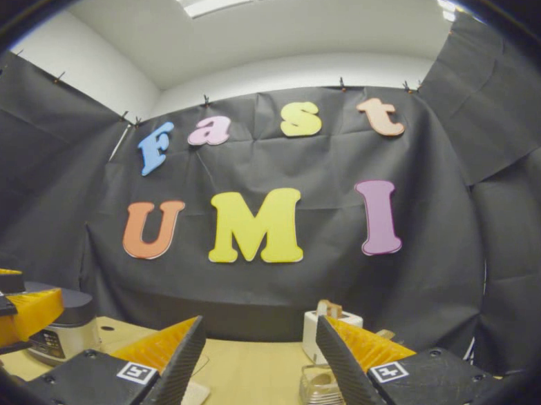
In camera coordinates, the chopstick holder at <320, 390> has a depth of 217 millimetres.
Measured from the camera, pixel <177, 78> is 2662 millimetres away.
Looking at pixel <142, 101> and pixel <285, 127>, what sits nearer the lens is pixel <285, 127>.
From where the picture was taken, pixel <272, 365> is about 463 millimetres away.
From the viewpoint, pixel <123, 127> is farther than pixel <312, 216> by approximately 483 millimetres.
